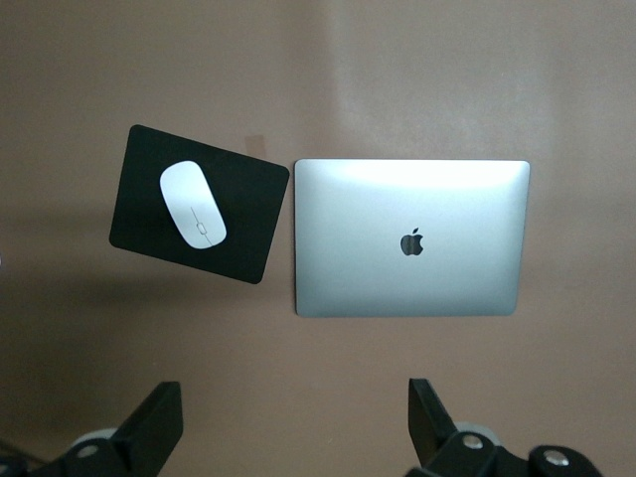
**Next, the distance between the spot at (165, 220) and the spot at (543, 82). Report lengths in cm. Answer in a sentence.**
The actual distance between the spot at (165, 220) and the spot at (543, 82) is close to 51.1 centimetres.

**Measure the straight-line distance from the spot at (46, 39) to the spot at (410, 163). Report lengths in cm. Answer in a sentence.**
The straight-line distance between the spot at (46, 39) and the spot at (410, 163) is 46.5 centimetres.

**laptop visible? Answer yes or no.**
Yes.

